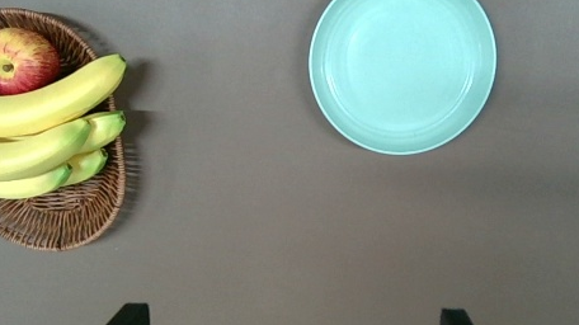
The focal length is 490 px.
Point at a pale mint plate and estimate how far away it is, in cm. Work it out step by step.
Position in the image: (403, 59)
Edges: (309, 60), (495, 60)
Apparent size = 495 - 309 = 186 px
Real size ≈ 19.9 cm
Depth = focal length · real size / apparent size = 490 · 19.9 / 186 = 52.4 cm
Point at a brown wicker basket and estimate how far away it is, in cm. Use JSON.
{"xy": [64, 220], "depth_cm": 59.7}
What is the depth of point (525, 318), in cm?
61.5
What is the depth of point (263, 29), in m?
0.548
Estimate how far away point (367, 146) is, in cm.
54.9
